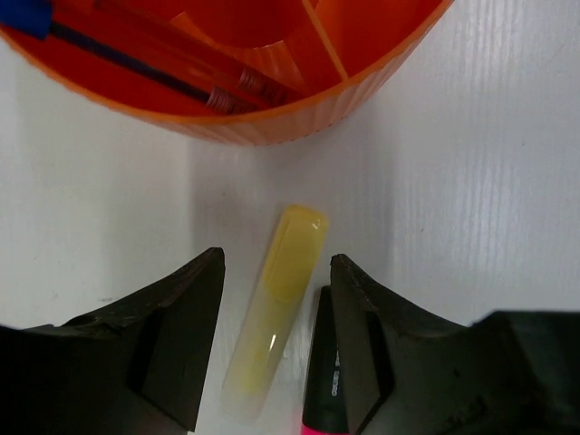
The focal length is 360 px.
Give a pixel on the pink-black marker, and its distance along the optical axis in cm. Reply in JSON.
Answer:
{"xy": [322, 385], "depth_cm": 18.0}

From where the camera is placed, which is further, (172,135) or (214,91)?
(172,135)

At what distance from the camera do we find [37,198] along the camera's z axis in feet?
0.63

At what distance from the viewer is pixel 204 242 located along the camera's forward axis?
0.19 m

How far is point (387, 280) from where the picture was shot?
185 mm

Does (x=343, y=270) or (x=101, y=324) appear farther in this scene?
(x=343, y=270)

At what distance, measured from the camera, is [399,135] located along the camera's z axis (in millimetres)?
177

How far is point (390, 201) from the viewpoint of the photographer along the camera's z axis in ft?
0.59

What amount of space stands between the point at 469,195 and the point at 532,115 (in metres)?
0.05

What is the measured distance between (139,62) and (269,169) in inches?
3.39

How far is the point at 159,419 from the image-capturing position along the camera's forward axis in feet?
0.27

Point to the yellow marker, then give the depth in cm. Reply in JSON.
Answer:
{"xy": [276, 309], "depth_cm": 18.1}

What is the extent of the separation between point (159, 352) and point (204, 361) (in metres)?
0.05

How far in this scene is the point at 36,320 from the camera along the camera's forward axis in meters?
0.20

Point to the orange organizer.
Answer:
(273, 127)

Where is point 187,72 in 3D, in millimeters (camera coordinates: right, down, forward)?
(-34, -48, 116)

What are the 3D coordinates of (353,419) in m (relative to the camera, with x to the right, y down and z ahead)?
(0.018, 0.055, 0.098)

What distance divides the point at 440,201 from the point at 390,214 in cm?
2.6

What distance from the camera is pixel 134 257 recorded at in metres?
0.19

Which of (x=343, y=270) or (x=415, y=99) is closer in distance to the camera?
(x=343, y=270)
